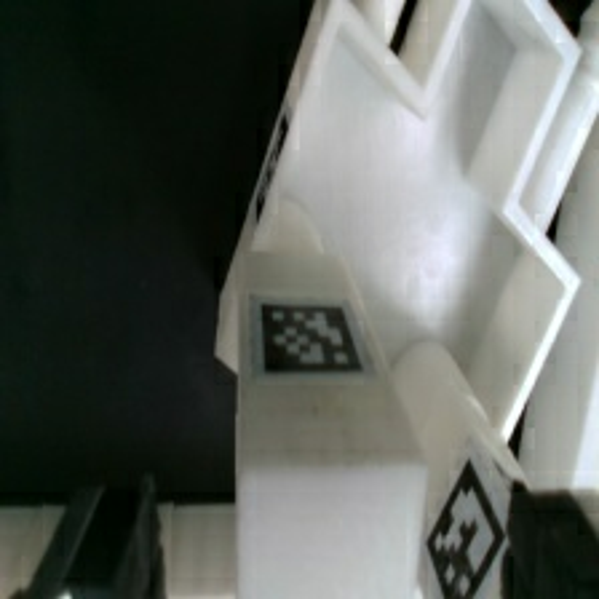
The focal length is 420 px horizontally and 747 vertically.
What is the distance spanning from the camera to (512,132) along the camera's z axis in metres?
0.139

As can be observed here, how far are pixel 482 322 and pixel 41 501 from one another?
17.6 cm

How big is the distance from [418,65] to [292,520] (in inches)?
3.80

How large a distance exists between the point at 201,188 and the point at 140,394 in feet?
0.167

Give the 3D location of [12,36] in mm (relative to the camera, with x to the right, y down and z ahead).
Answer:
(-91, -45, 131)

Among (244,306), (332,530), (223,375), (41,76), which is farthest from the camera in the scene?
(223,375)

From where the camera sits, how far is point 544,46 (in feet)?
0.435

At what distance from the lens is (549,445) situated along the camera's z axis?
6.84 inches

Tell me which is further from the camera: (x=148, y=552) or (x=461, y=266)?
(x=461, y=266)

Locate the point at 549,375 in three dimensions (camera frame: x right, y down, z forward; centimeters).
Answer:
(10.1, 1.9, 17.4)

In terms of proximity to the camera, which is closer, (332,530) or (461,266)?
(332,530)

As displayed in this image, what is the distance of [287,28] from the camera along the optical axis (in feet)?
0.461

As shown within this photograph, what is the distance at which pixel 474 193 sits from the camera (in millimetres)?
158

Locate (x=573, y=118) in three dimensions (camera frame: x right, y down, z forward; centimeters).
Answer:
(8.7, -3.2, 13.7)

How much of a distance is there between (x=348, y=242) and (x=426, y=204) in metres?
0.030

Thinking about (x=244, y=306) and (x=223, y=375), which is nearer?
(x=244, y=306)

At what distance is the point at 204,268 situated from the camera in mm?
153

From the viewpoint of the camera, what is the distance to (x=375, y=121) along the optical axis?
0.486 feet

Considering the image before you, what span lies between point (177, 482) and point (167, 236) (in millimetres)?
57

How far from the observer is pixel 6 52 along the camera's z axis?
0.433 feet

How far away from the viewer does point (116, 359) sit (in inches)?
6.15

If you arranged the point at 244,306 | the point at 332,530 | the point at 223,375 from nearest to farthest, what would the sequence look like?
the point at 332,530 < the point at 244,306 < the point at 223,375
